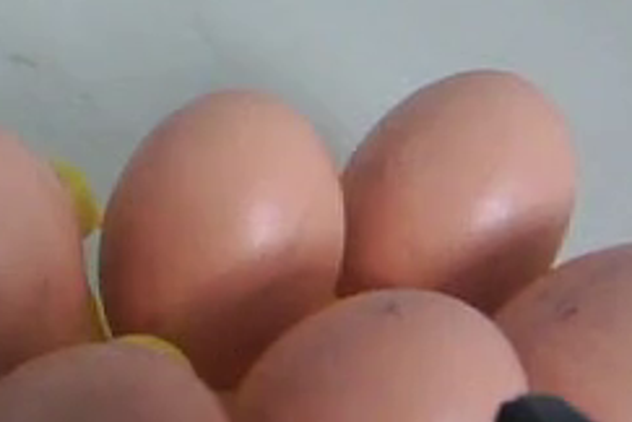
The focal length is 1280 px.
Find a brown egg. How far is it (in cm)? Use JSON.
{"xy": [222, 220], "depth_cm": 20.6}
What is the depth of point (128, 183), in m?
0.217
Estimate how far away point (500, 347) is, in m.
0.180
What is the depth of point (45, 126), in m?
0.317
